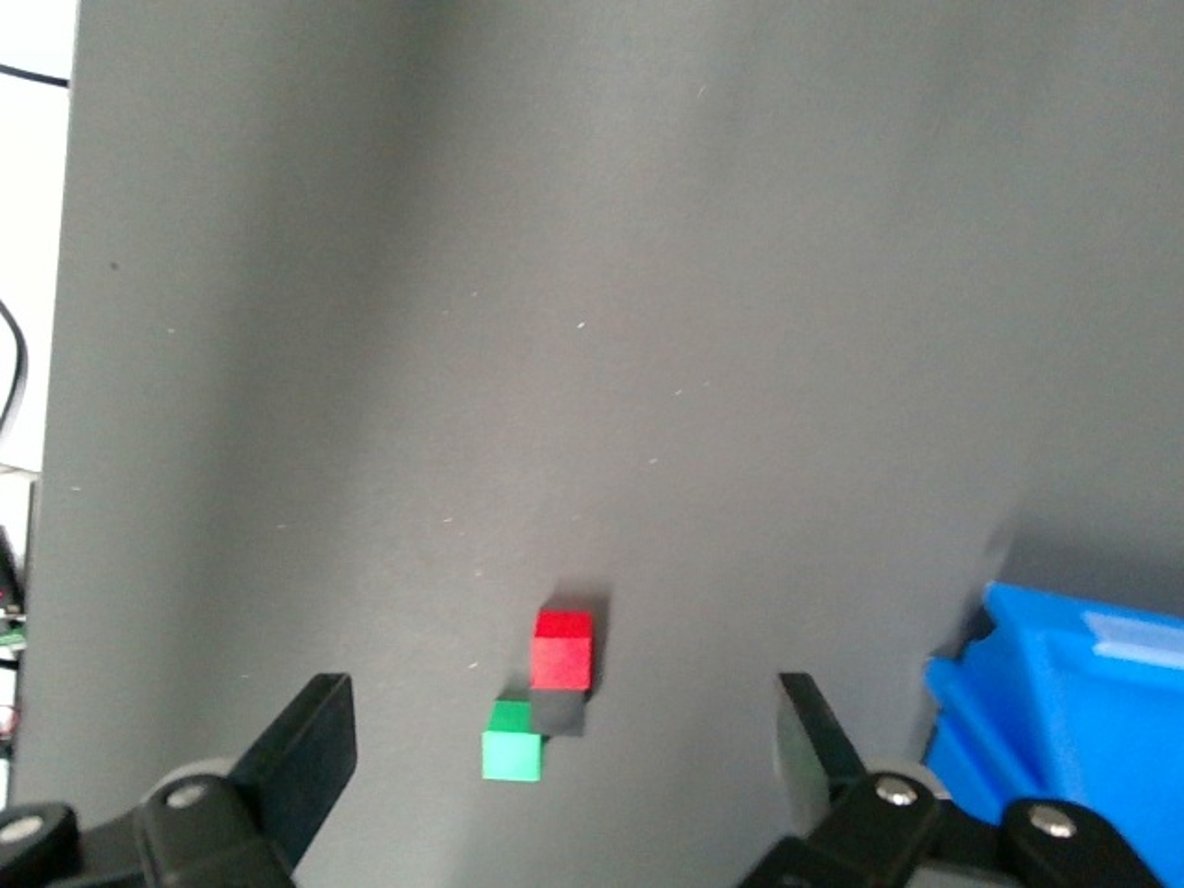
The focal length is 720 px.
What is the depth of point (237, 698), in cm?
48.4
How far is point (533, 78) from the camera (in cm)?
38.8
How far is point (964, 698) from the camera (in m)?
0.399
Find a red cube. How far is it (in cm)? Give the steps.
Location: (561, 648)
Opposite edges: (562, 611), (562, 689)
Size in the image = 689 − 611 = 78 px
True size ≈ 4.7 cm
Distance from the camera = focal length × true size ÷ size in the image = 720 × 4.7 ÷ 78 = 43.4 cm
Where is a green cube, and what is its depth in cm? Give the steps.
Location: (511, 750)
Opposite edges: (512, 702), (512, 779)
Size in the image = 779 − 702 = 77 px
True size ≈ 4.8 cm
Distance from the camera = focal length × true size ÷ size in the image = 720 × 4.8 ÷ 77 = 44.9 cm
